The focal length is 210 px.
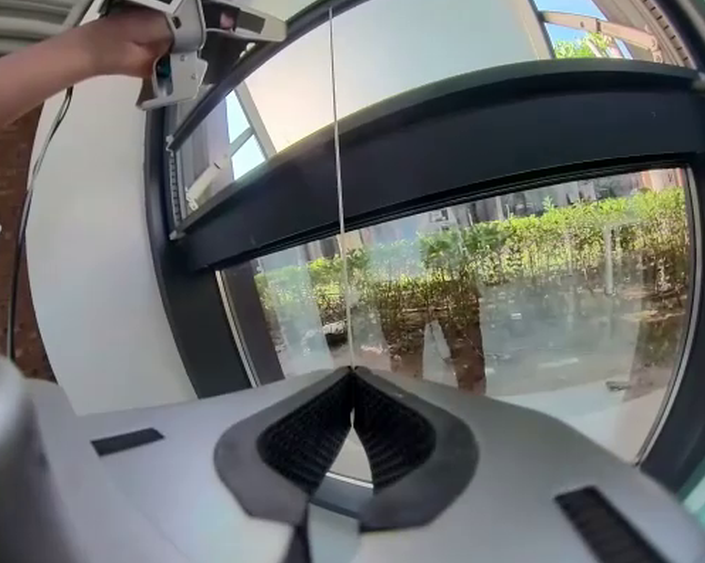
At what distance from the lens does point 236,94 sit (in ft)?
1.496

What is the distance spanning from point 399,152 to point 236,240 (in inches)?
9.41

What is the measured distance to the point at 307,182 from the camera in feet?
0.676

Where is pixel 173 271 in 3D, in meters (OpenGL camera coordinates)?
(-0.351, 0.013, -0.353)

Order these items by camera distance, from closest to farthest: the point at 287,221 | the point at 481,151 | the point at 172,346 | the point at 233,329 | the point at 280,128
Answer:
the point at 481,151 → the point at 287,221 → the point at 172,346 → the point at 233,329 → the point at 280,128

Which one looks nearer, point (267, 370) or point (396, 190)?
point (396, 190)

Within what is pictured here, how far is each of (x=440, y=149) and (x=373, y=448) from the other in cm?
20.8

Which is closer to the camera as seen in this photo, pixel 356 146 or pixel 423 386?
pixel 423 386

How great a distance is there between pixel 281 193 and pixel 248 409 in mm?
216

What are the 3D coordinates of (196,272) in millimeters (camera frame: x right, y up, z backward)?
(-324, 13, -392)

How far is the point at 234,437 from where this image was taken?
0.171 ft

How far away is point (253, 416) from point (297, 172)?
21.7 centimetres

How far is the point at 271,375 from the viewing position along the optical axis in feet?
1.700

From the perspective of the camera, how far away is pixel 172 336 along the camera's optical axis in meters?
0.358

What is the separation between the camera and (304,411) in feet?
0.238

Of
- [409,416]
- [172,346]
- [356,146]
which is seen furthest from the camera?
[172,346]

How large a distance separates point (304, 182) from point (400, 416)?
215mm

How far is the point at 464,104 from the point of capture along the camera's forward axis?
0.128m

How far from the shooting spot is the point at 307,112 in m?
0.475

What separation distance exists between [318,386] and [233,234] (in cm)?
26.5

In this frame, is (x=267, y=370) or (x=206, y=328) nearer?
(x=206, y=328)

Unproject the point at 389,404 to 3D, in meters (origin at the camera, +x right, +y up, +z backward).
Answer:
(0.014, -0.049, -0.079)

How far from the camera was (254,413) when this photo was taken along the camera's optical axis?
65 mm
